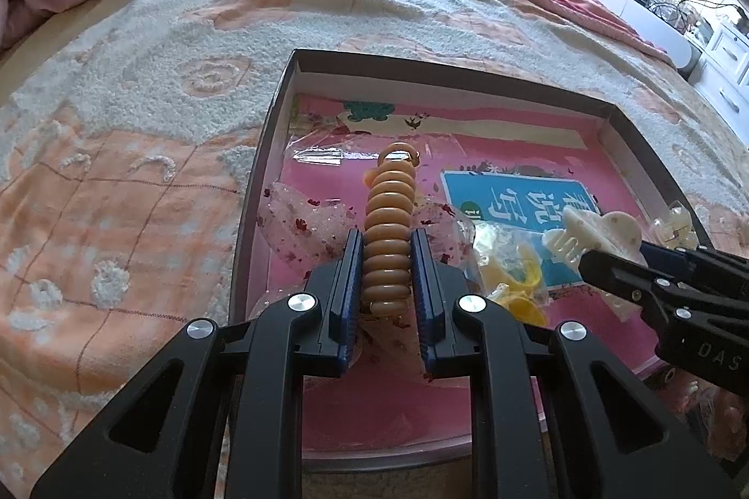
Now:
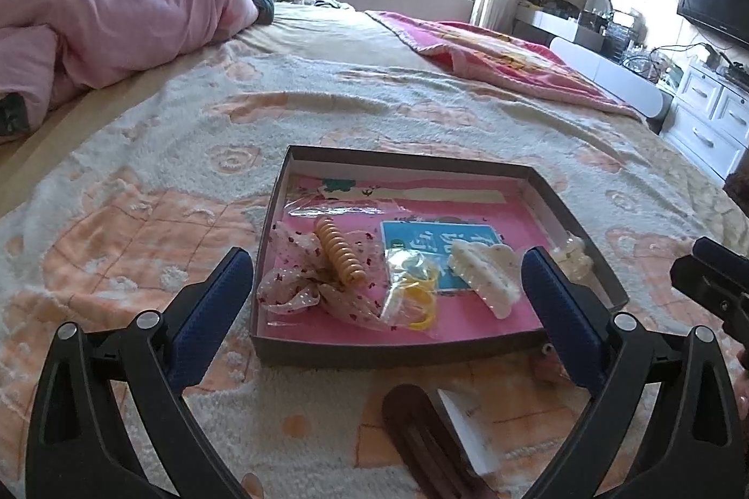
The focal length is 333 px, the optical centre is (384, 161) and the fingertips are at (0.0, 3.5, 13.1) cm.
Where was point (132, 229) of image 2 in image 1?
[62, 197]
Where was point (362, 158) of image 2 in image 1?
[401, 71]
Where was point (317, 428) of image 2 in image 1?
out of view
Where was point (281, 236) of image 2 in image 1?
[282, 217]
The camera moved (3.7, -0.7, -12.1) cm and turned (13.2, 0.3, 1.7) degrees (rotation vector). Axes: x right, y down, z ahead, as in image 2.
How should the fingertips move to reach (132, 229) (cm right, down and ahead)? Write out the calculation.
In image 1: (62, 197)
Lens distortion: too large to triangulate
Depth ≈ 24.3 cm
Right of the camera ≈ -23.8 cm
Down from the camera ≈ 6.4 cm
From the fingertips = (right, down, depth) - fingertips = (-23.8, 6.4, 24.3) - (0.0, 3.5, 13.1) = (-23.8, 2.9, 11.2) cm
If I closed now, would that point be between the fingertips? no
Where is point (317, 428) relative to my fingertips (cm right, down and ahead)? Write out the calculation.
In image 1: out of view, so can't triangulate
Depth ≈ 14.3 cm
Right of the camera ≈ -3.8 cm
Down from the camera ≈ 15.4 cm
From the fingertips = (right, down, depth) - fingertips = (-3.8, 15.4, 14.3) - (0.0, 3.5, 13.1) = (-3.8, 11.9, 1.2) cm
If I closed now, would that point be between the fingertips? no
